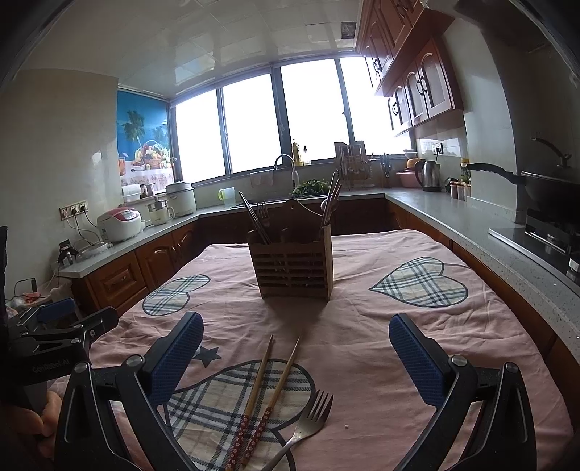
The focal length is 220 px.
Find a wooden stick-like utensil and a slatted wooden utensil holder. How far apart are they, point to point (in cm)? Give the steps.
Wooden stick-like utensil: at (242, 429), depth ≈ 16.9 cm
Slatted wooden utensil holder: at (297, 269), depth ≈ 40.1 cm
Difference across the image ≈ 16.0 cm
Depth difference = 40.1 − 16.9 = 23.2 cm
Distance = √(difference across the image² + depth difference²) = √(16.0² + 23.2²) = 28.2 cm
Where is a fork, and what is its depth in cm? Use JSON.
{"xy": [315, 414], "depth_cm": 18.7}
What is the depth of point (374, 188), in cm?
161.7
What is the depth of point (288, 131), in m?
2.019
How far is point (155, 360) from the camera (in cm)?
6.6
